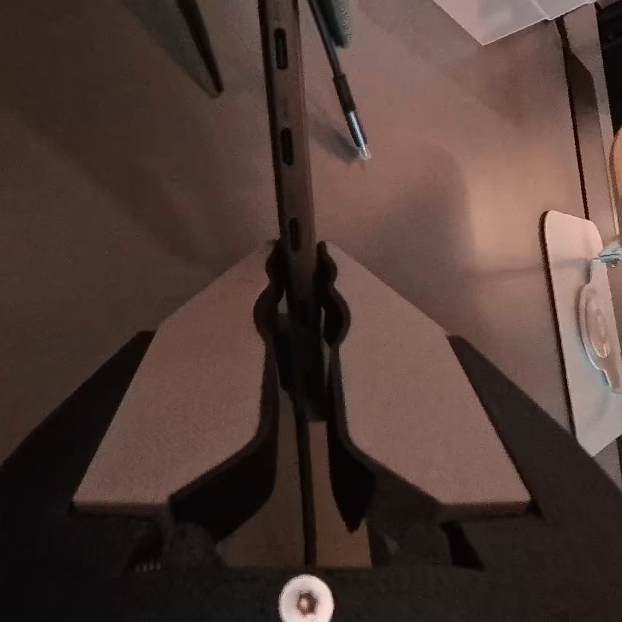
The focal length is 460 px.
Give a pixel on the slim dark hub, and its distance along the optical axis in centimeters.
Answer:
[284,98], 10.7 centimeters

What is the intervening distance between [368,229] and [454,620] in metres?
0.214

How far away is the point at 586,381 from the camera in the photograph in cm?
43.8

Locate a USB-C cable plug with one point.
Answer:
(354, 125)

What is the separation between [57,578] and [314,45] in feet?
0.829

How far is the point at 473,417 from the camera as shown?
7.8 centimetres

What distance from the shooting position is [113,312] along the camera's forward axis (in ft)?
0.502

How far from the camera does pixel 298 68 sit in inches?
4.18

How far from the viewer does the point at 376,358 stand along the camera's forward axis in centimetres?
9.0

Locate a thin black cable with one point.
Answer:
(307,483)

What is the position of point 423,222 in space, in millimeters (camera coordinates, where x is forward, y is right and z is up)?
(289, 71, 56)

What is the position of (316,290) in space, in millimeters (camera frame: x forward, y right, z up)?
(120, 1, 5)

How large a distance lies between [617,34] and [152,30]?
919 millimetres

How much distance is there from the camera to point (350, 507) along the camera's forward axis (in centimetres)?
8.1

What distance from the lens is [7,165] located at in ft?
0.445

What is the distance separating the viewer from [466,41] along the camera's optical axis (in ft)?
1.181
